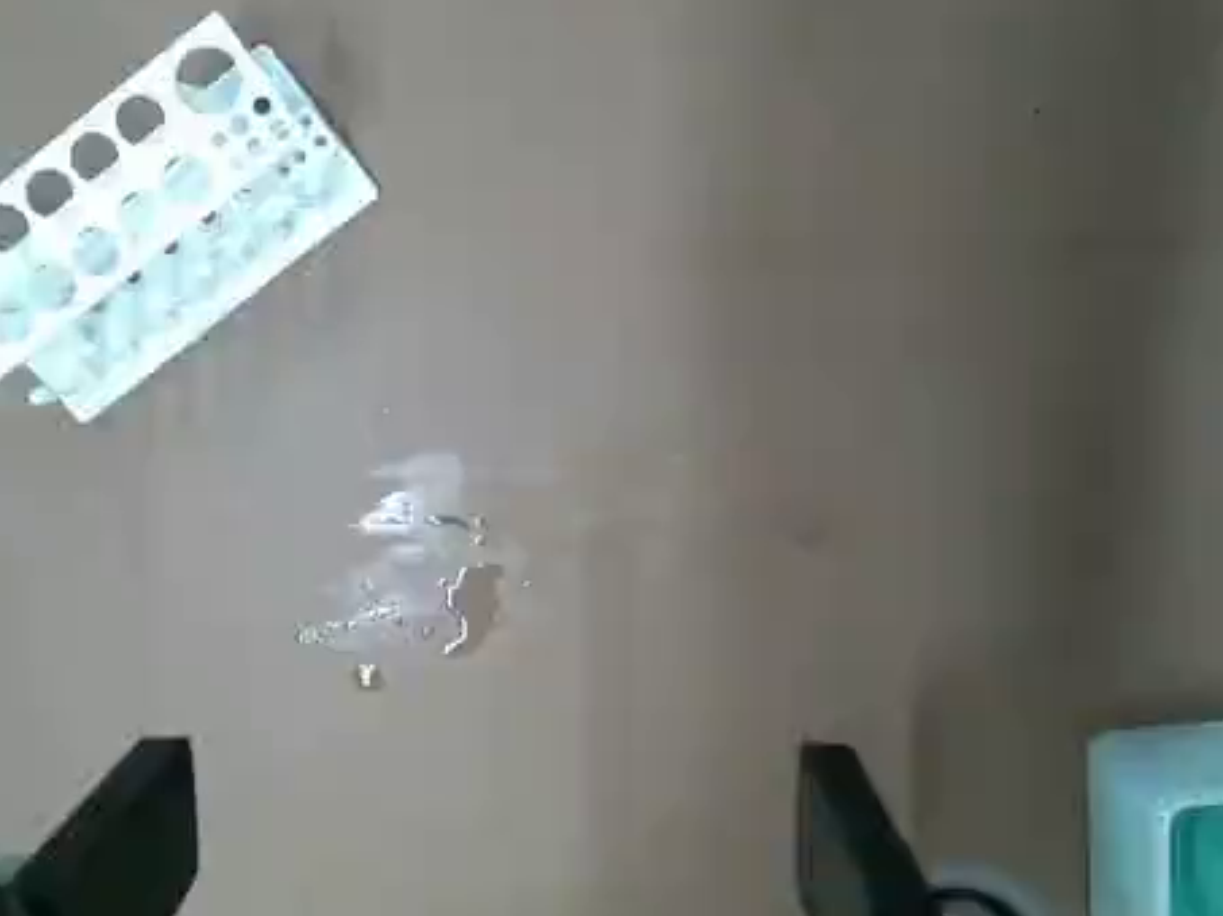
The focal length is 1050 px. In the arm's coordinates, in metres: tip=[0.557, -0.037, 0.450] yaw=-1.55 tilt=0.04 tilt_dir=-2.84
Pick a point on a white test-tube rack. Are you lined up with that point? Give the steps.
White test-tube rack: pixel (106, 214)
Spot straight below the gripper: (548, 381)
Gap right in the picture ≈ -0.206 m
Gap up in the picture ≈ 0.093 m
Picture right, in the arm's axes = (cos(yaw), sin(yaw)) = (cos(-1.55), sin(-1.55)) = (0.021, -1.000)
Picture up, in the arm's axes = (-sin(yaw), cos(yaw)) = (1.000, 0.021)
Move = gap right × picture right + gap up × picture up = -0.206 × (0.021, -1.000) + 0.093 × (1.000, 0.021) = (0.089, 0.208) m
Goal = tip + move = (0.557, -0.037) + (0.089, 0.208) = (0.646, 0.171) m
Length of the move = √(0.089² + 0.208²) = 0.226 m
Lined up (within 0.02 m)? 0.226 ≥ 0.02, so no
